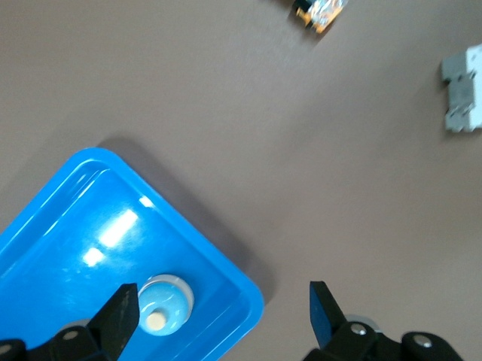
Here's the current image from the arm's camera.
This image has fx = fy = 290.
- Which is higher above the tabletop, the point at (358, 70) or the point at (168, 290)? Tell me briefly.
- It's the point at (168, 290).
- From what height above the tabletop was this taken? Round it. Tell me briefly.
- It's 0.32m up.
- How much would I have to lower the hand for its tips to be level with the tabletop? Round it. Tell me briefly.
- The drop is 0.17m.
